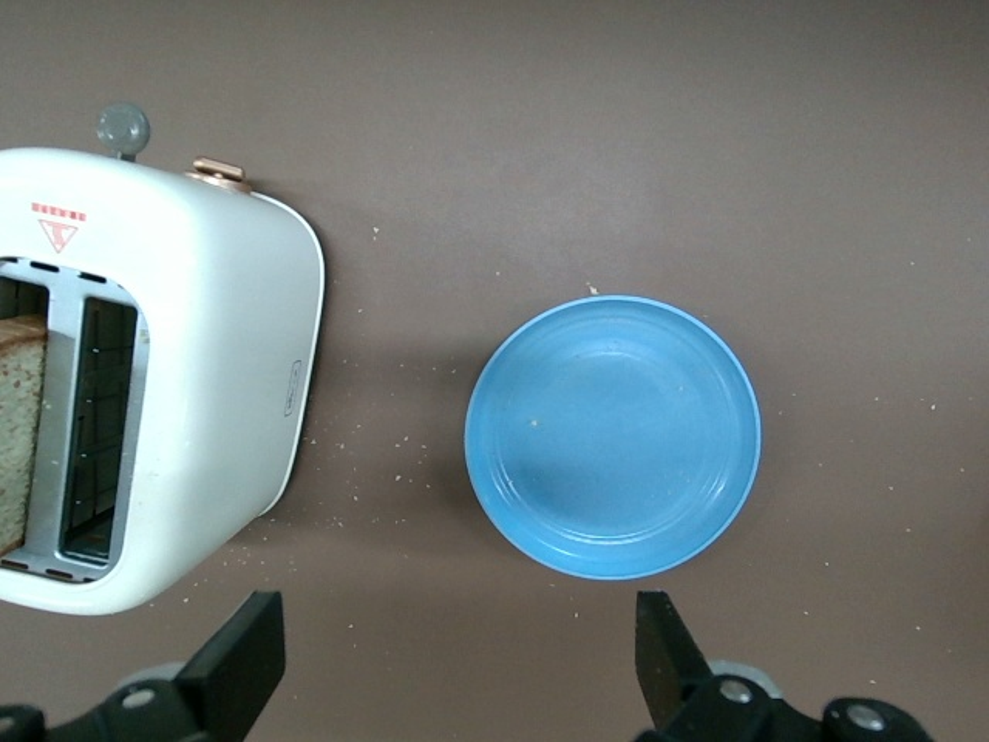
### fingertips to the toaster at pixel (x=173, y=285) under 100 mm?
No

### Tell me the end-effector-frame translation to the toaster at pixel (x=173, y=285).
Move 135 mm to the left, 95 mm up and 109 mm forward.

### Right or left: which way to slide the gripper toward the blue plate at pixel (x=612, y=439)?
Should be right.

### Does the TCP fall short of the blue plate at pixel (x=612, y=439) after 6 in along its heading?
Yes

